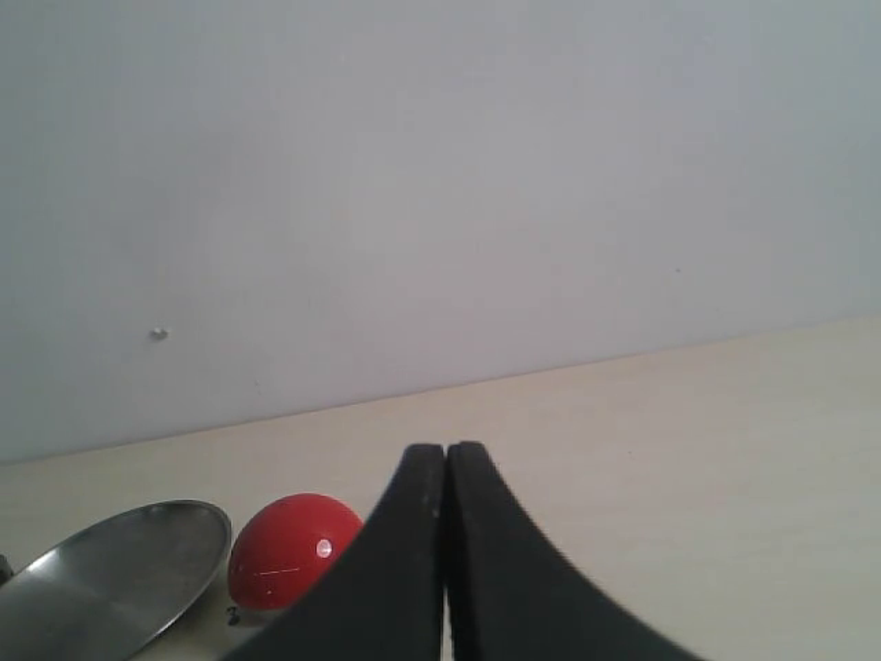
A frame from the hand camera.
Q1. What is the Euclidean distance from the gripper fingertips to the button?
A1. 12.7 inches in a straight line.

